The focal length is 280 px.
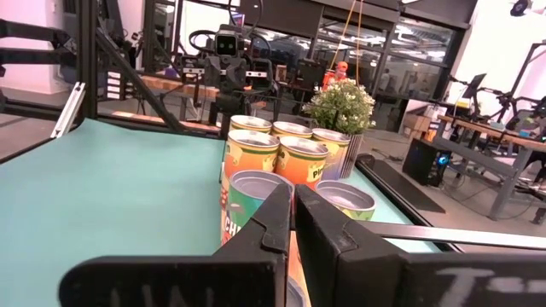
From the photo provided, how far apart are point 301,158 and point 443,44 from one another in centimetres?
543.9

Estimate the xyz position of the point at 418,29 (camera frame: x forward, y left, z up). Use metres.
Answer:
(4.536, -2.403, 2.047)

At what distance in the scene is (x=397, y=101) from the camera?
4.896m

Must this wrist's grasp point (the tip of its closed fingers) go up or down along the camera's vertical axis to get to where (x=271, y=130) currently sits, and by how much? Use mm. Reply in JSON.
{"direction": "up", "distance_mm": 55}

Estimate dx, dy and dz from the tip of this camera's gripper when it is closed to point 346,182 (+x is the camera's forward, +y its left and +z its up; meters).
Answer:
(0.567, -0.170, -0.050)

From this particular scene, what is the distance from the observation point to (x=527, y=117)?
2947 millimetres

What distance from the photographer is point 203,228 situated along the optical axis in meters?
0.393

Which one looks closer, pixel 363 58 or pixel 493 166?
pixel 493 166

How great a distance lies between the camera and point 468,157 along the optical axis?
3068mm

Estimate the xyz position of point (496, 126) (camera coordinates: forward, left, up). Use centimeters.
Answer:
(314.0, -255.3, 31.0)

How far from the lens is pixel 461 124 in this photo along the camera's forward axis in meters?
3.280

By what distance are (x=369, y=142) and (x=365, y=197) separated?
4527mm

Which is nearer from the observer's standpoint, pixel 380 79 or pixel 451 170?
pixel 451 170

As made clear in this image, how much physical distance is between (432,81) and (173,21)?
4.302 meters

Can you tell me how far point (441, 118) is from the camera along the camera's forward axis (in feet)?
11.599

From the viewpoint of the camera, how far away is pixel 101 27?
0.665m

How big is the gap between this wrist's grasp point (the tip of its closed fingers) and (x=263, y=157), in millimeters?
230

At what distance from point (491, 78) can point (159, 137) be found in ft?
15.525

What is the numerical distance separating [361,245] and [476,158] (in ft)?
11.996

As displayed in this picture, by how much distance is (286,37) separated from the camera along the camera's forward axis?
425.0 centimetres

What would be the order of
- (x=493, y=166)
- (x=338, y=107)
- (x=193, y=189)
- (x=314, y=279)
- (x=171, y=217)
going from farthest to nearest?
(x=493, y=166)
(x=338, y=107)
(x=193, y=189)
(x=171, y=217)
(x=314, y=279)

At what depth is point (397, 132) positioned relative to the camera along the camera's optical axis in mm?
5129

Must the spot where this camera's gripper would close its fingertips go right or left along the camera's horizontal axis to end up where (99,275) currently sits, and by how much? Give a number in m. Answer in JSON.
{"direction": "left", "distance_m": 0.032}

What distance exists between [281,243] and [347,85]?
24.42 inches

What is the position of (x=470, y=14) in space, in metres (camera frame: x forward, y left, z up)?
(4.467, -3.217, 2.270)

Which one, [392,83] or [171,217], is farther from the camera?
[392,83]

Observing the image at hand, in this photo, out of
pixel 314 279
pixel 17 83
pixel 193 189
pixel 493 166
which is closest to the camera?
pixel 314 279
